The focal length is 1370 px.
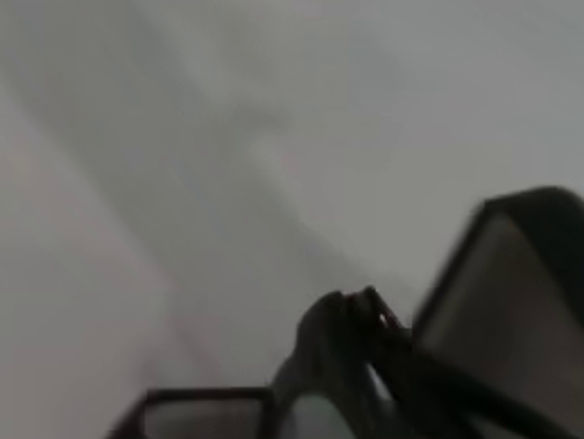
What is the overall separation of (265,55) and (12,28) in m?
0.072

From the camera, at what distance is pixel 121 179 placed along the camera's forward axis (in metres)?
0.252

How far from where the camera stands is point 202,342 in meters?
0.239

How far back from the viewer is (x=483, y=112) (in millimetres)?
364

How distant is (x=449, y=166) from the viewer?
0.335m

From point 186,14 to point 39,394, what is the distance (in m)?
0.119

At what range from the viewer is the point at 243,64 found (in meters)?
0.304

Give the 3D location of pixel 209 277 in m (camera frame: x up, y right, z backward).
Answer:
(-0.011, -0.015, -0.251)

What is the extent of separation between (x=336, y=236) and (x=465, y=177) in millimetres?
61

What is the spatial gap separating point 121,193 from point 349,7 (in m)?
0.125

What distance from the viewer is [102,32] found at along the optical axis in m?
0.277

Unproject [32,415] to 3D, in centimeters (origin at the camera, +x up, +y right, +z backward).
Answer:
(-2.9, -3.9, -20.6)

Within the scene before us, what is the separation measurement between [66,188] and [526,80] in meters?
0.189

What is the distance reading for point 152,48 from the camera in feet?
0.935

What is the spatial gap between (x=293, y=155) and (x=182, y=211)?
0.043 metres

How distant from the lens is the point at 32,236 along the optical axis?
228 mm

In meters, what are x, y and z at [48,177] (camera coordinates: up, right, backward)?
(0.007, -0.043, -0.240)

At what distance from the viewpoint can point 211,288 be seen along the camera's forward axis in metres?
0.250
